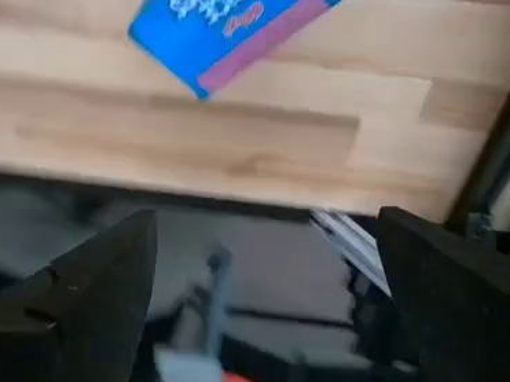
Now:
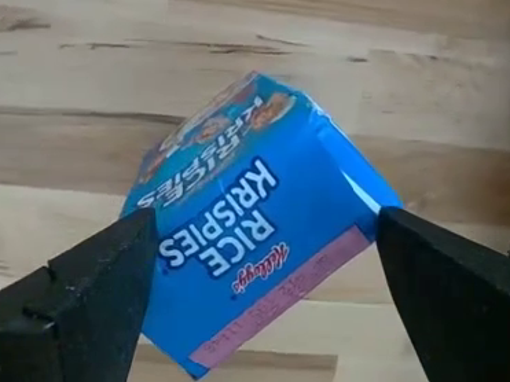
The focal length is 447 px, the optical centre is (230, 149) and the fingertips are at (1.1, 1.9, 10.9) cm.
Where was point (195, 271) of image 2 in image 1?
[195, 21]
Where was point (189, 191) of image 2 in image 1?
out of view
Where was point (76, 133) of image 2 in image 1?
out of view
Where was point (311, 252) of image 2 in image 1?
[280, 10]
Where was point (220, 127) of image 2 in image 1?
out of view
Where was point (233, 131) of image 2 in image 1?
out of view
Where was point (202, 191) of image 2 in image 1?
out of view
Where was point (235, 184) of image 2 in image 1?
out of view
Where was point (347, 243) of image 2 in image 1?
[308, 5]
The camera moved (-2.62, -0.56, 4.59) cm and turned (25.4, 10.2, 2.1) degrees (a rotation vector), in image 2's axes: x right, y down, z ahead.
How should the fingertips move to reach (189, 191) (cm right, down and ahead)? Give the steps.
In image 1: out of view, so can't triangulate
Depth by eye ≈ 11.1 cm
Right of the camera = (x − centre x) × depth / focal length = (189 − 230) × 11.1 / 447 = -1.0 cm
Down from the camera = (y − centre y) × depth / focal length = (191 − 149) × 11.1 / 447 = 1.0 cm
Offset = (right, down, depth) − fingertips = (-1.0, 1.0, 11.1) − (1.1, 1.9, 10.9) = (-2.1, -0.9, 0.2) cm
Between the fingers? maybe
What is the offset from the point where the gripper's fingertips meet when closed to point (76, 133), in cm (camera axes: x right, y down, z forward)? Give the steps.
In image 1: out of view, so can't triangulate
Depth by eye ≈ 22.1 cm
Right of the camera = (x − centre x) × depth / focal length = (76 − 230) × 22.1 / 447 = -7.6 cm
Down from the camera = (y − centre y) × depth / focal length = (133 − 149) × 22.1 / 447 = -0.8 cm
Offset = (right, down, depth) − fingertips = (-7.6, -0.8, 22.1) − (1.1, 1.9, 10.9) = (-8.7, -2.7, 11.2) cm
Between the fingers? no
